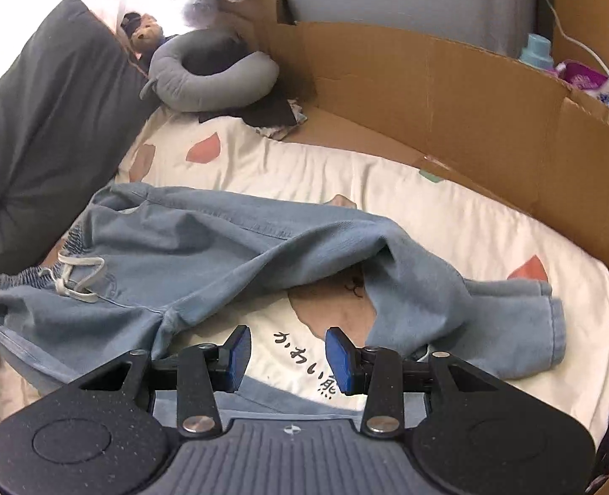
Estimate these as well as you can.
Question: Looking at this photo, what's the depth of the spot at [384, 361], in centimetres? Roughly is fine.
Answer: 8 centimetres

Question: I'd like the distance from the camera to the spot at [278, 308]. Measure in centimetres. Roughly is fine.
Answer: 38 centimetres

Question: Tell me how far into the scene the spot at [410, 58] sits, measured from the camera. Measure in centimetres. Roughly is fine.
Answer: 40 centimetres

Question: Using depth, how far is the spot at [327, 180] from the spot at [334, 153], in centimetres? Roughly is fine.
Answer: 7 centimetres

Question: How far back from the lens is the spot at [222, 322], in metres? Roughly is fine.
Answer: 0.38 metres

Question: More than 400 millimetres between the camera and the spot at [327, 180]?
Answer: yes

